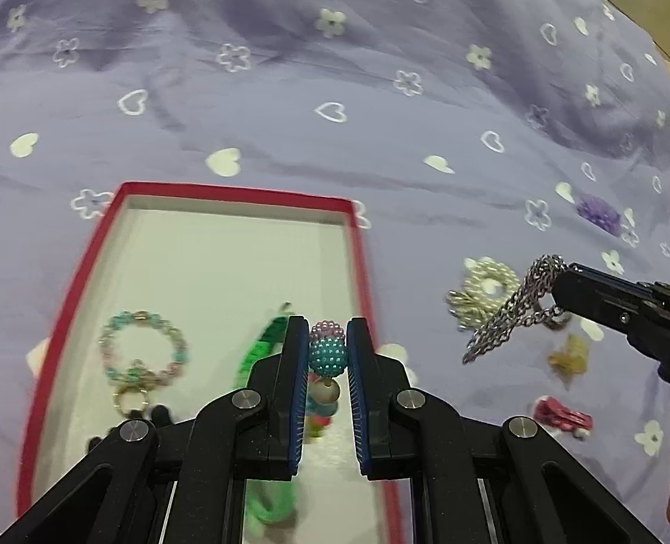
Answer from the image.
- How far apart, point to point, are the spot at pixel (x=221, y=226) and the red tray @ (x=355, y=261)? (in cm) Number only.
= 12.1
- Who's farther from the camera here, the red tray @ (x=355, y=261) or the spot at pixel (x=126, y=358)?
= red tray @ (x=355, y=261)
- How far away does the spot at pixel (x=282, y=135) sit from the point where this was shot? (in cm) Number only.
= 38.4
